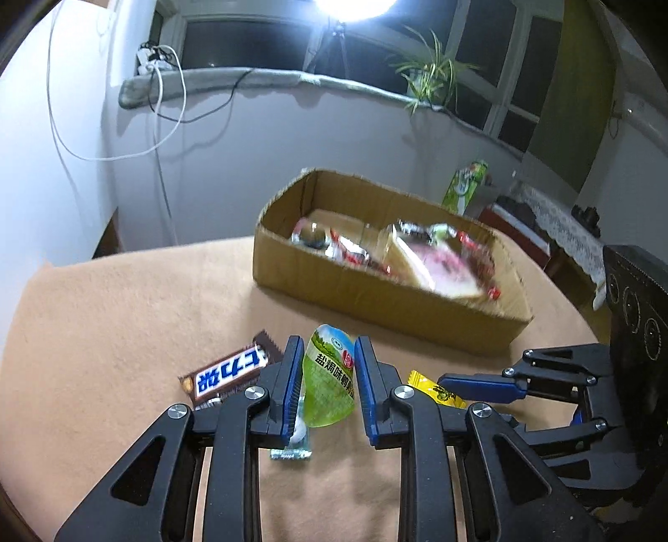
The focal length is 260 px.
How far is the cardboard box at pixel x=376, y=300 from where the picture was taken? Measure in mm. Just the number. 196
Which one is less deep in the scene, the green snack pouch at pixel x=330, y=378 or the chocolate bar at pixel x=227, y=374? green snack pouch
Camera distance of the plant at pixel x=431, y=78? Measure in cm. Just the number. 53.2
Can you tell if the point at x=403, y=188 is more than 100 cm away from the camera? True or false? False
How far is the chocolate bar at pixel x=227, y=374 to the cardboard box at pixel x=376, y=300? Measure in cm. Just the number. 12.0
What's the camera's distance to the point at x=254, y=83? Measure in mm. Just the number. 447
